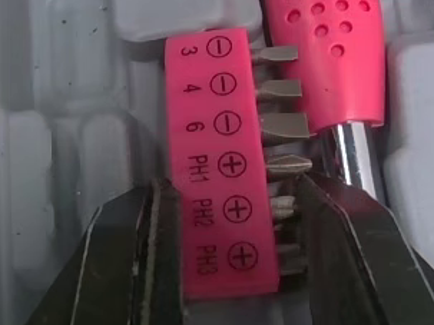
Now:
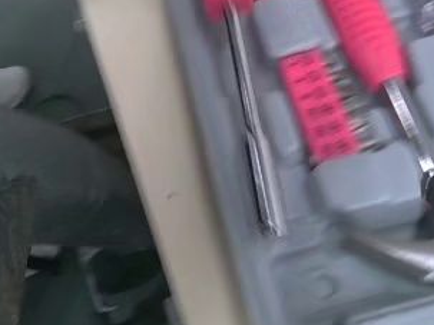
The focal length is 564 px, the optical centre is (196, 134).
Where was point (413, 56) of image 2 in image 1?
[403, 81]
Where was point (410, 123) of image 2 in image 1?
hidden
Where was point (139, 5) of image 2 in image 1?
out of view
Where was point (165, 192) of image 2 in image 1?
out of view
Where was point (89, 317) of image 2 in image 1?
hidden
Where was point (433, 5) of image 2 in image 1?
out of view
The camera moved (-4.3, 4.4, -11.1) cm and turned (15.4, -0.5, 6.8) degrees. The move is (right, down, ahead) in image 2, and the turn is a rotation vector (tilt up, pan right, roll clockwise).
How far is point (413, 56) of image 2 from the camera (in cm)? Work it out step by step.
In image 1: (403, 81)
Lens distortion: small
Corrected for the turn = (403, 81) rotated by (-15.4, 0.5, -6.8) degrees = (411, 209)
Parallax in y = 209 − 56 = 153 px
Pixels from centre = 209 − 134 = 75 px
Depth = (focal length × move down − pixels from centre × move ahead) ÷ parallax = (564 × 4.4 − 75 × (-11.1)) ÷ 153 = (2481.6 − (-832.5)) ÷ 153 = 3314.1 ÷ 153 = 21.7 cm
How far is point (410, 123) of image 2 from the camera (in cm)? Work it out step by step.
In image 1: hidden, so can't triangulate
Estimated depth ≈ 20.6 cm
